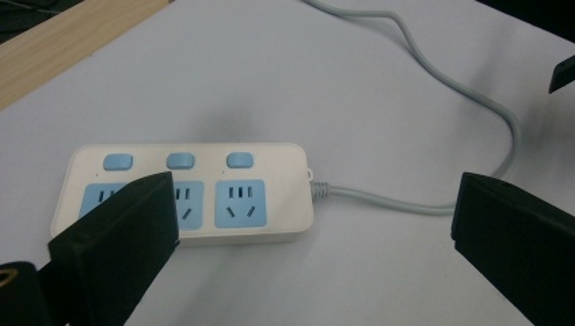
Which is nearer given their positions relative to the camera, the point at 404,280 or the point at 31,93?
the point at 404,280

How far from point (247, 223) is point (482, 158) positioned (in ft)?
0.779

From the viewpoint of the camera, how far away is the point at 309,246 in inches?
8.84

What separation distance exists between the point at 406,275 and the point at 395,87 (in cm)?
19.0

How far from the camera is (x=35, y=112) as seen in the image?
0.810ft

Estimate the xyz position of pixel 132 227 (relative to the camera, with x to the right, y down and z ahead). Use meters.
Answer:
(-0.037, 0.015, 0.069)

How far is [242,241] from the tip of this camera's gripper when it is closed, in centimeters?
11.4

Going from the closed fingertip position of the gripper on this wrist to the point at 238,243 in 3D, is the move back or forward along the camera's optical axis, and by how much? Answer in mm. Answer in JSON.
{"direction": "forward", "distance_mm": 99}

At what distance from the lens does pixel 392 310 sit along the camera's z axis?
0.210 meters

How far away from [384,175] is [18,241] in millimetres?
281

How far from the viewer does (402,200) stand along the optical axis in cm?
25.3

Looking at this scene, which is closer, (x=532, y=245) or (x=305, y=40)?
(x=532, y=245)

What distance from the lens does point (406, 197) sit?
0.255 metres

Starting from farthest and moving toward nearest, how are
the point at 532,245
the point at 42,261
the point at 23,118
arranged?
the point at 23,118 > the point at 42,261 > the point at 532,245

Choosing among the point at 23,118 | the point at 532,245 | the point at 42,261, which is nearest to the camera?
the point at 532,245

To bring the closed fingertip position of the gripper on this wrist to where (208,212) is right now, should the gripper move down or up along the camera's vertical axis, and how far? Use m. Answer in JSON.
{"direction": "down", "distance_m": 0.025}

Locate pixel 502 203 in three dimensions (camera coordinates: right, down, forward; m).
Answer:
(0.054, 0.010, 0.074)

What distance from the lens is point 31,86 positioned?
11.08 inches

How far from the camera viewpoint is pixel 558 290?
6.2 centimetres

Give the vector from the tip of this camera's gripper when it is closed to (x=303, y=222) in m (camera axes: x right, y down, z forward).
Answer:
(0.001, 0.033, 0.090)

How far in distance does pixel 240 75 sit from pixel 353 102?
116 millimetres

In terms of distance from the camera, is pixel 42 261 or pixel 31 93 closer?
pixel 42 261

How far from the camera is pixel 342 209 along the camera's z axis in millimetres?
241

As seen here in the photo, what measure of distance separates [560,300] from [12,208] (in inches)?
11.60

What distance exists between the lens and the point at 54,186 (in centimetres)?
22.1

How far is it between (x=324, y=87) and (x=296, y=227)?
160 millimetres

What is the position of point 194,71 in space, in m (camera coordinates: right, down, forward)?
(-0.092, -0.091, 0.289)
